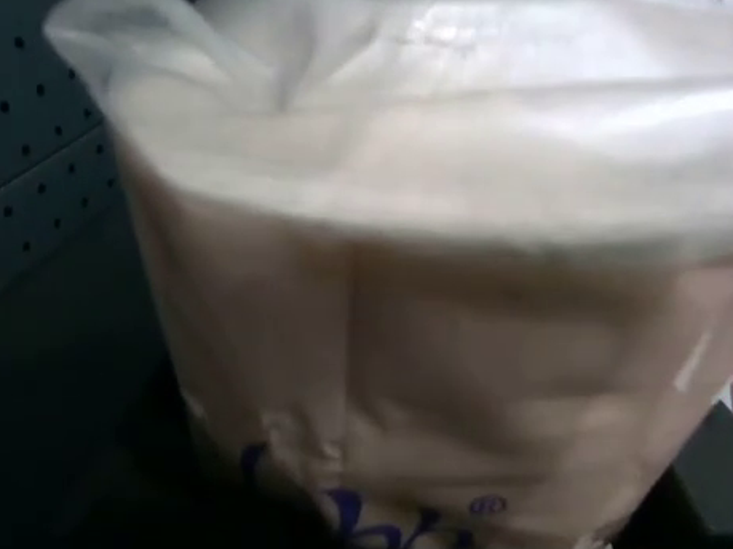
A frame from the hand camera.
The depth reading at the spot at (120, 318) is 299 mm.
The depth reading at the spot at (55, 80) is 321 mm.
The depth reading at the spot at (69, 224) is 342 mm.
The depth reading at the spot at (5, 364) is 270 mm.
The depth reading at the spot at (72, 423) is 248 mm.
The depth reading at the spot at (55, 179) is 329 mm.
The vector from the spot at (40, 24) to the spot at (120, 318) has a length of 177 mm.
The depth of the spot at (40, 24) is 308 mm.
